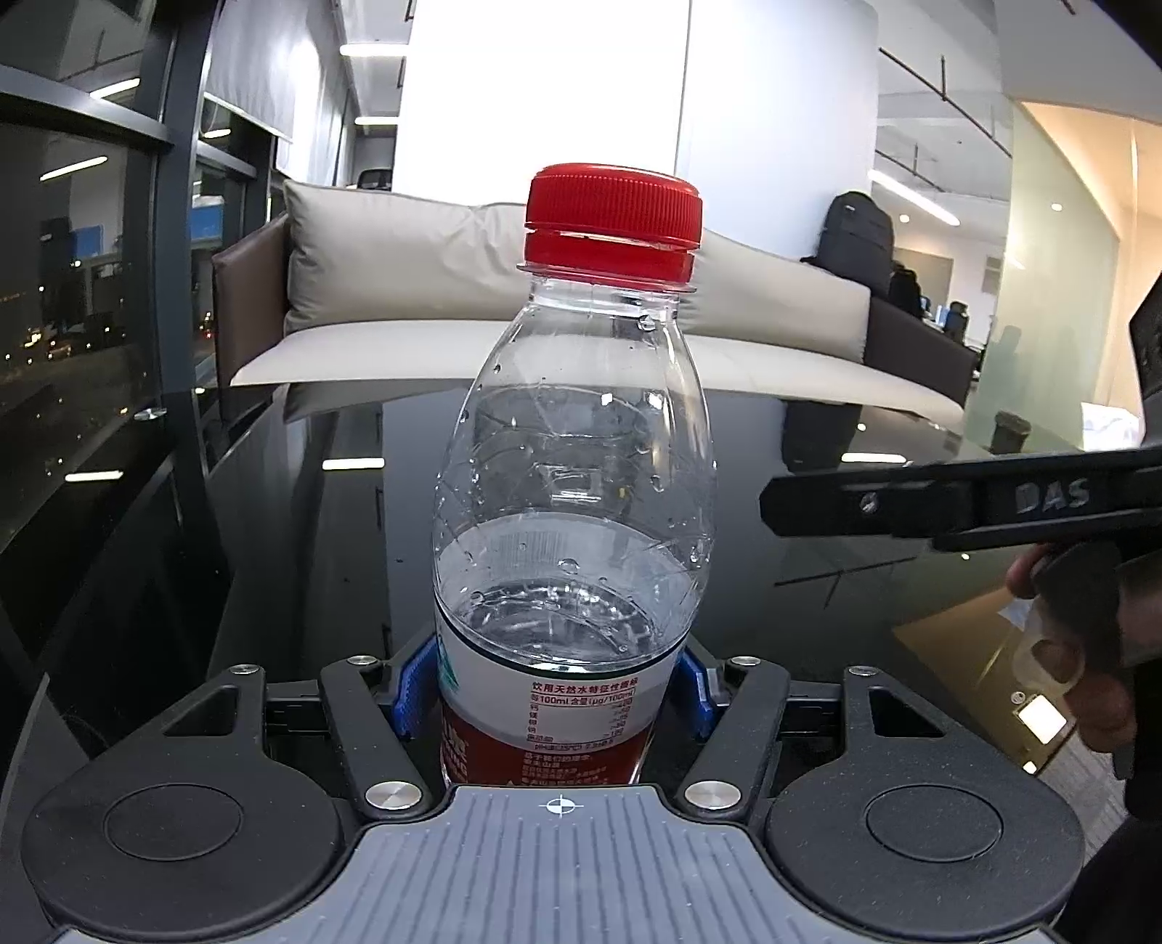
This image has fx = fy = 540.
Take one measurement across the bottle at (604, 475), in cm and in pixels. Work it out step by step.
Real size: about 5.3 cm
Edge pixels: (442, 472), (713, 478)
Apparent size = sqrt((713 - 442)^2 + (478 - 472)^2) = 271 px
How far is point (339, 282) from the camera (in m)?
1.13
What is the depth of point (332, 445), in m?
0.41
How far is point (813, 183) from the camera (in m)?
1.42
